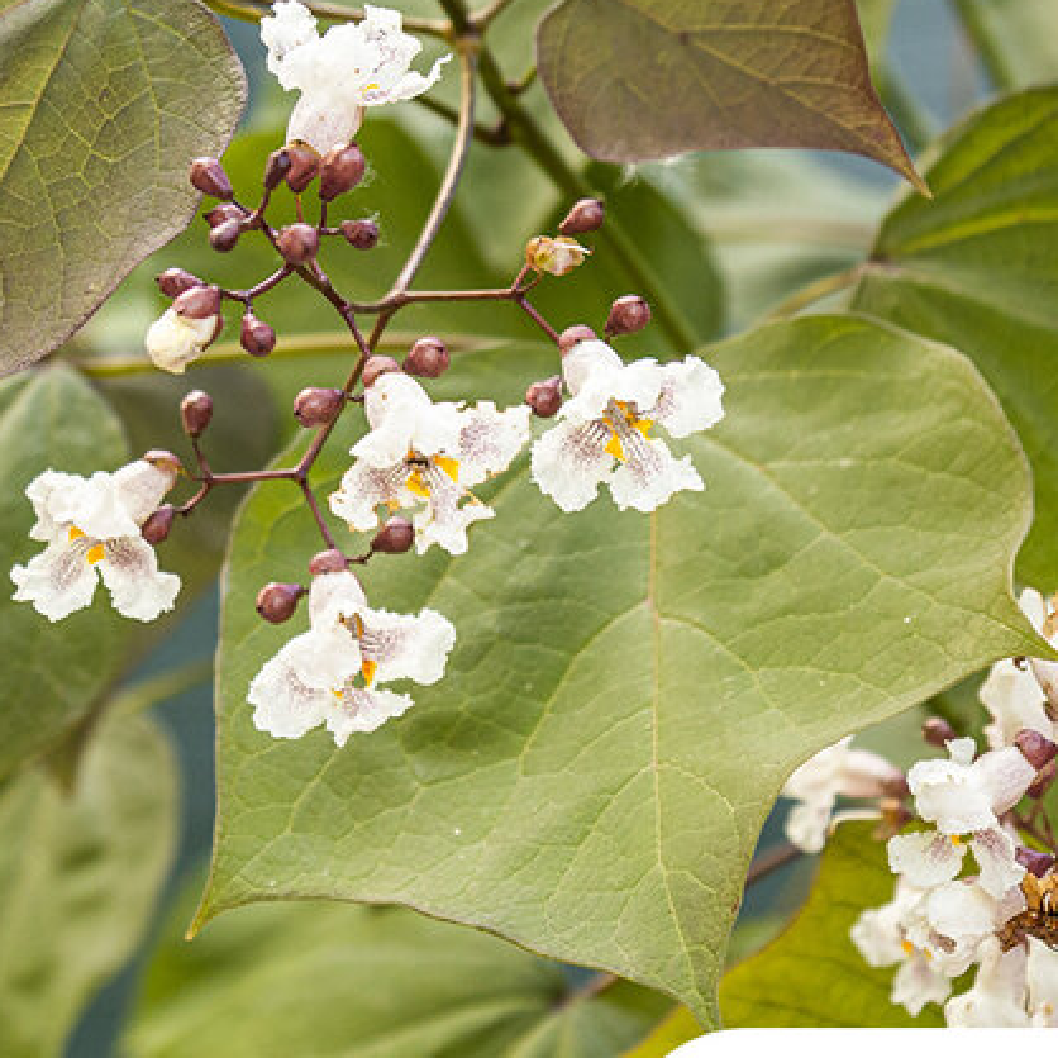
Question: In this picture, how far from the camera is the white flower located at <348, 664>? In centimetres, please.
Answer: 43.1 cm

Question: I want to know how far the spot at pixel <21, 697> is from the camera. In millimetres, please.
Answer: 531 mm

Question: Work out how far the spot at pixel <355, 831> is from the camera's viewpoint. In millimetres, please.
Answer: 446 mm

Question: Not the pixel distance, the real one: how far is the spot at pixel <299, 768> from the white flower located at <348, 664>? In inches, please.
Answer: 1.0 in

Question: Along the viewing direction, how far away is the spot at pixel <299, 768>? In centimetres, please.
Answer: 44.9 cm

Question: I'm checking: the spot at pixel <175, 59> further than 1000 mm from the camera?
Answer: no

